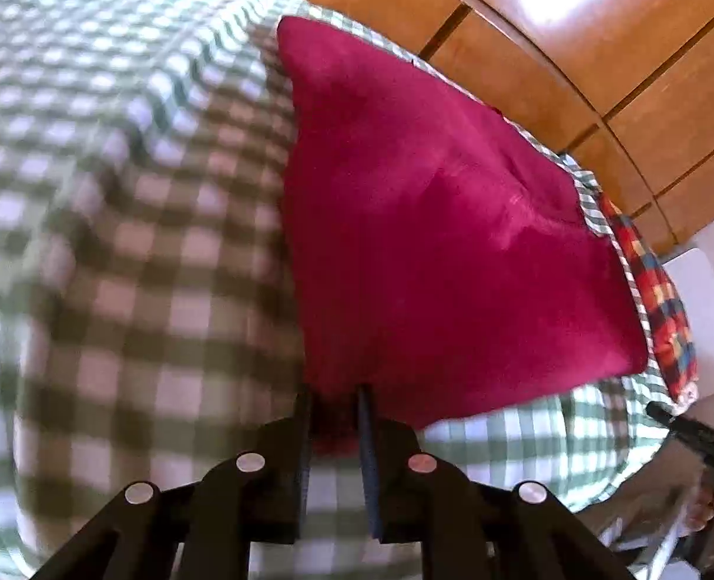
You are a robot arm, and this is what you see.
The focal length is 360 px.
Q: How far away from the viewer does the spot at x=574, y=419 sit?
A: Roughly 0.230 m
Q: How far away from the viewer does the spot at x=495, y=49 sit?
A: Roughly 0.486 m
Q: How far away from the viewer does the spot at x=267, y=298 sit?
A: Roughly 0.143 m
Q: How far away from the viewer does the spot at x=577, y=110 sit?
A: Roughly 0.576 m
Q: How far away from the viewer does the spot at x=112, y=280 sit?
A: Roughly 0.109 m
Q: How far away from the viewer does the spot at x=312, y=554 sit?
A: Roughly 0.105 m
